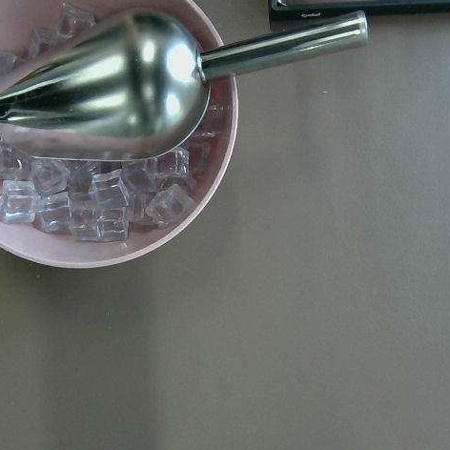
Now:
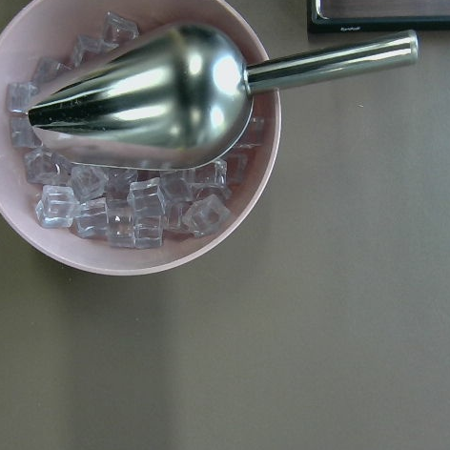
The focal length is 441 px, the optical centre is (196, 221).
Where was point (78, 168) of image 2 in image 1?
[39, 162]
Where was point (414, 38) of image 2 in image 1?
[363, 19]
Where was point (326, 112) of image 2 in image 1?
[290, 100]
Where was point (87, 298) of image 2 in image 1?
[57, 295]
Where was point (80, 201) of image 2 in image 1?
[42, 195]
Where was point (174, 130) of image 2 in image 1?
[132, 119]
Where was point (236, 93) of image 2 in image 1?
[191, 81]
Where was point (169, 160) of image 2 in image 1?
[128, 150]
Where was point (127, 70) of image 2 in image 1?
[81, 60]
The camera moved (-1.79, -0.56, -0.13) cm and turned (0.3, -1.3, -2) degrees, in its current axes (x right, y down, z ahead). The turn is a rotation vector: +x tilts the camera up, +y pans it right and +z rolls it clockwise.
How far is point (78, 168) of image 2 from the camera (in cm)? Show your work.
In image 1: (39, 162)
Lens distortion: small
Corrected for the turn = (39, 162) rotated by (-0.3, 1.3, 2) degrees = (52, 160)
Shift in x = 52 − 78 = -26 px
Pixels from centre = 52 − 196 = -144 px
Depth = (focal length × move right − pixels from centre × move ahead) / shift = (441 × (-1.79) − (-144) × (-0.13)) / (-26) = (-789.39 − 18.72) / (-26) = -808.11 / (-26) = 31.1 cm
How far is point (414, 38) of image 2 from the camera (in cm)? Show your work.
In image 1: (363, 19)
Lens distortion: small
Corrected for the turn = (363, 19) rotated by (-0.3, 1.3, 2) degrees = (381, 26)
Shift in x = 381 − 414 = -33 px
Pixels from centre = 381 − 196 = 185 px
Depth = (focal length × move right − pixels from centre × move ahead) / shift = (441 × (-1.79) − 185 × (-0.13)) / (-33) = (-789.39 − (-24.05)) / (-33) = -765.34 / (-33) = 23.2 cm
